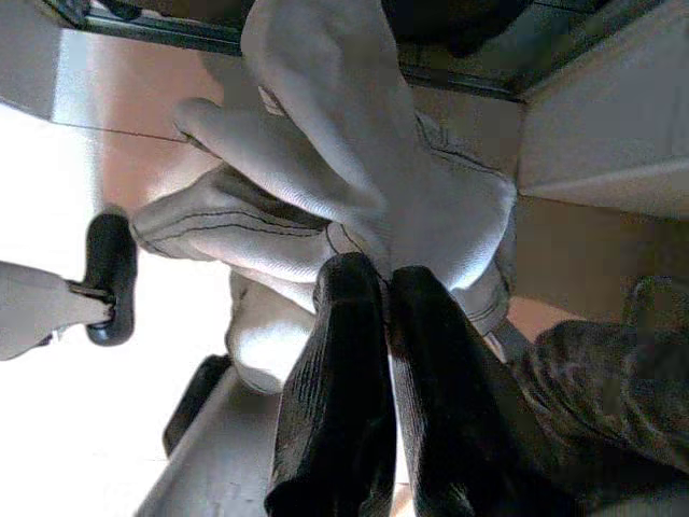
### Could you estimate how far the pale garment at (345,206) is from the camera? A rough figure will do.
12 cm

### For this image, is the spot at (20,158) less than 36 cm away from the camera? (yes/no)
no

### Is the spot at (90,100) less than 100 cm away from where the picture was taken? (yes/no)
yes

